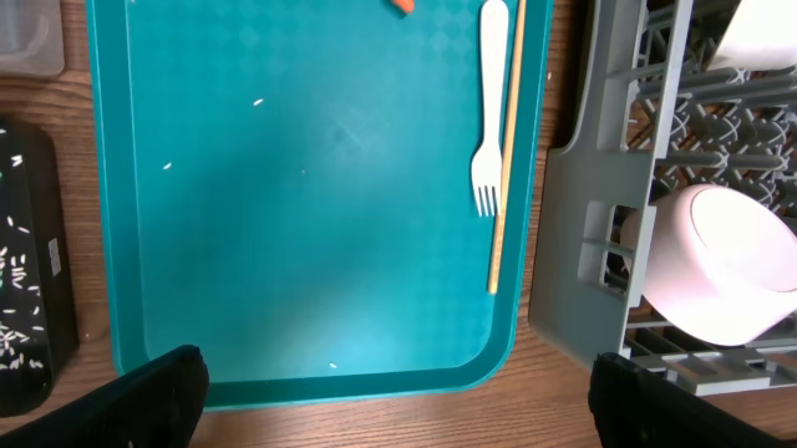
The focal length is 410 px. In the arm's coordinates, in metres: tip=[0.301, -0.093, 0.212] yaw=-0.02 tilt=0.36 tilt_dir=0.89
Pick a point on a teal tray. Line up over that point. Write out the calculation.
Teal tray: at (297, 235)
Spot straight below the gripper: (332, 221)
Gap right in the image ≈ -0.026 m
Gap up in the image ≈ -0.011 m
Image right, in the arm's axes = (cos(yaw), sin(yaw)) = (cos(-0.02), sin(-0.02)) = (1.000, -0.020)
Image up, in the arm's axes = (-sin(yaw), cos(yaw)) = (0.020, 1.000)
Move = gap right × image right + gap up × image up = -0.026 × (1.000, -0.020) + (-0.011) × (0.020, 1.000) = (-0.026, -0.010) m
New position = tip + move = (0.301, -0.093) + (-0.026, -0.010) = (0.275, -0.103) m
Length of the move = √((-0.026)² + (-0.010)²) = 0.028 m
Lined up before moving (within 0.02 m)? 0.028 ≥ 0.02, so no
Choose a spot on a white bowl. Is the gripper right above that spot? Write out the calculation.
White bowl: at (720, 279)
Spot straight below the gripper: (332, 221)
Gap right in the image ≈ 0.234 m
Gap up in the image ≈ -0.026 m
Image right, in the arm's axes = (cos(yaw), sin(yaw)) = (cos(-0.02), sin(-0.02)) = (1.000, -0.020)
Image up, in the arm's axes = (-sin(yaw), cos(yaw)) = (0.020, 1.000)
Move = gap right × image right + gap up × image up = 0.234 × (1.000, -0.020) + (-0.026) × (0.020, 1.000) = (0.233, -0.031) m
New position = tip + move = (0.301, -0.093) + (0.233, -0.031) = (0.534, -0.124) m
Length of the move = √(0.233² + (-0.031)²) = 0.235 m
Lined up (within 0.02 m)? 0.235 ≥ 0.02, so no
